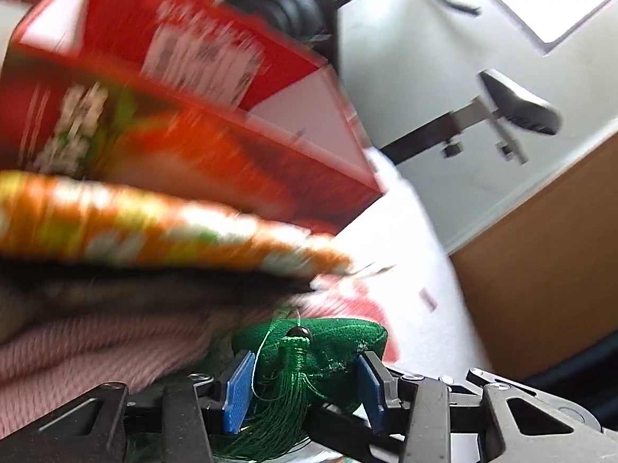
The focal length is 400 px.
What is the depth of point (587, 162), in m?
0.52
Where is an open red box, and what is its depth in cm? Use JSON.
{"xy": [187, 69], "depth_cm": 40.3}
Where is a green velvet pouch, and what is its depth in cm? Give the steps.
Pixel: (340, 351)
Opposite edges: (292, 449), (313, 318)
Size in the image = sqrt((313 - 292)**2 + (449 - 318)**2) = 133 px
Physical size ~ 5.4 cm
Depth = focal length * physical size / size in the image = 400 * 5.4 / 133 = 16.2 cm
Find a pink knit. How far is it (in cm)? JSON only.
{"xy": [65, 354], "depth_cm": 14.5}
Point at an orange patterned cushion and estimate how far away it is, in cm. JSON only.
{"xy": [144, 222], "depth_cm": 13.8}
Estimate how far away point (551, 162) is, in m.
1.02
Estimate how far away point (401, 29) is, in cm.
114.5
